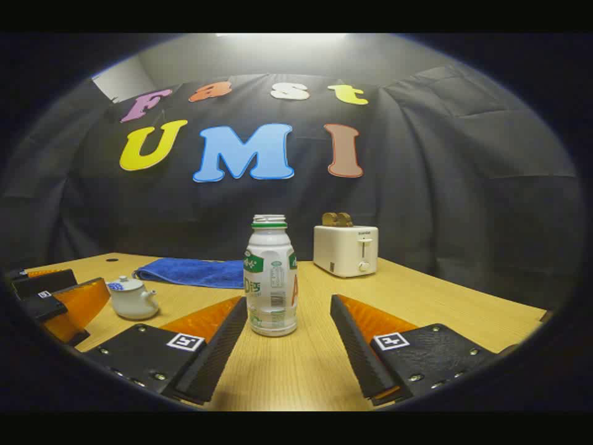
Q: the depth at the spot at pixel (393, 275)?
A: The depth is 46.6 cm.
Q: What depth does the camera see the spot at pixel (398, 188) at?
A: That's 65.6 cm.
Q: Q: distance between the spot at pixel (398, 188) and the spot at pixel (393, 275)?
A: ~40.1 cm
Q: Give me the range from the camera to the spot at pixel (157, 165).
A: Maybe 54.7 cm.
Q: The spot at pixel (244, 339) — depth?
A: Its depth is about 18.8 cm.
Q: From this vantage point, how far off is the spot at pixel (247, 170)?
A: Roughly 60.4 cm from the viewpoint.
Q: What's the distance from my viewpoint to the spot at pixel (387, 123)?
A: I'd say 65.7 cm.
